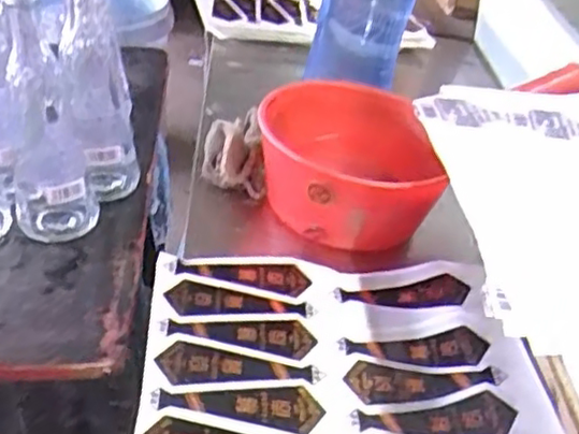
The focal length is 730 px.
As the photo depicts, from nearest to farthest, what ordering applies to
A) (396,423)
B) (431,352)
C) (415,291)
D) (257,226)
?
(396,423) → (431,352) → (415,291) → (257,226)

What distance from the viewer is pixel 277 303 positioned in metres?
0.54

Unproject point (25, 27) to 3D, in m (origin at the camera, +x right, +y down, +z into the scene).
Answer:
(-0.201, -0.144, 0.568)

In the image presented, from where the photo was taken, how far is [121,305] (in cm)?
58.2

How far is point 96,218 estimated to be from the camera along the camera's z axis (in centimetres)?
66.1

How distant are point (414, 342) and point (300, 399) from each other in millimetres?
107

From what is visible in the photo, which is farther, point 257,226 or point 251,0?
point 251,0

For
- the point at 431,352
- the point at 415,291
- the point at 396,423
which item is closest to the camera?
the point at 396,423

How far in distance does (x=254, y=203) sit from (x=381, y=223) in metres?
0.13

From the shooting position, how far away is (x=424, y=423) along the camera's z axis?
1.519ft

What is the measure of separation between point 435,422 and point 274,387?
0.351ft

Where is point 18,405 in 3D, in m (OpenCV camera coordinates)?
(-0.232, 0.162, 0.624)

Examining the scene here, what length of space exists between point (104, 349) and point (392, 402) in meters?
0.22

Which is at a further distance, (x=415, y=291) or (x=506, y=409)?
(x=415, y=291)

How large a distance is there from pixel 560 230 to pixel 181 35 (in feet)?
7.20

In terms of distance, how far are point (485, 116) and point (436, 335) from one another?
0.19m

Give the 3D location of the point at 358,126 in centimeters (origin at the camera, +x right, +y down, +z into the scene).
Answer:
(6.5, -8.5, 69.0)

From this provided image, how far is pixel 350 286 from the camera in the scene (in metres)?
0.57

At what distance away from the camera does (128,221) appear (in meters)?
0.71

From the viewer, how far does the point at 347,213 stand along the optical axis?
574 mm

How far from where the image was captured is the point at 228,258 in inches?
22.31

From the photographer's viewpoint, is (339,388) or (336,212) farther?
(336,212)

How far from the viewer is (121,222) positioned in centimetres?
71.2
